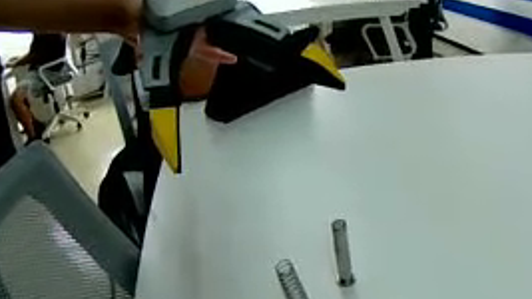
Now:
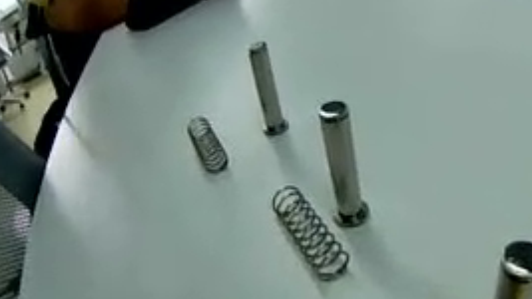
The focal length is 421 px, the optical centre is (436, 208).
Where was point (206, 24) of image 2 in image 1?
[284, 142]
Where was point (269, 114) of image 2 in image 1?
[342, 271]
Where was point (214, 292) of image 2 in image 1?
out of view
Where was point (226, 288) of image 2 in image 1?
out of view
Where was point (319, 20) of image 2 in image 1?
[382, 160]
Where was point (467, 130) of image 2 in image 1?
out of view
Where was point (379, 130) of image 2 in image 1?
[424, 296]
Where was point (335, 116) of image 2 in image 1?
out of view
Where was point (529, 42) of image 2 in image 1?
out of view
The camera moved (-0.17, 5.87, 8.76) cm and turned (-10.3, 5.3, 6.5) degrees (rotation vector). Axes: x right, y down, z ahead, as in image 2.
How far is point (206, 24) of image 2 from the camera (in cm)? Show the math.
In image 1: (284, 142)
Lens distortion: too large to triangulate
Depth by eye ≈ 43.6 cm
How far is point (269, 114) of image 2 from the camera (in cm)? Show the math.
In image 1: (342, 271)
Lens distortion: too large to triangulate
Depth by eye ≈ 23.6 cm
